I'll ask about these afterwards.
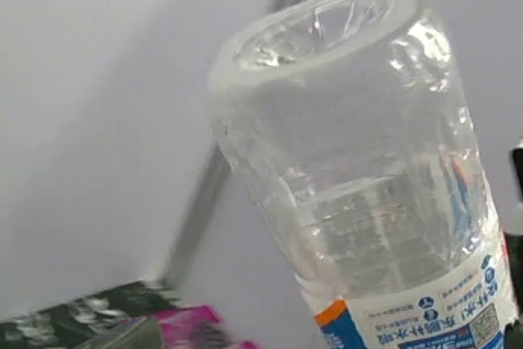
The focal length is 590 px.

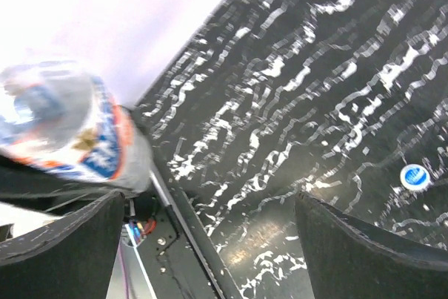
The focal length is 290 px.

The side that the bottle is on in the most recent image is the left.
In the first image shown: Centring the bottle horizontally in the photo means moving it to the left.
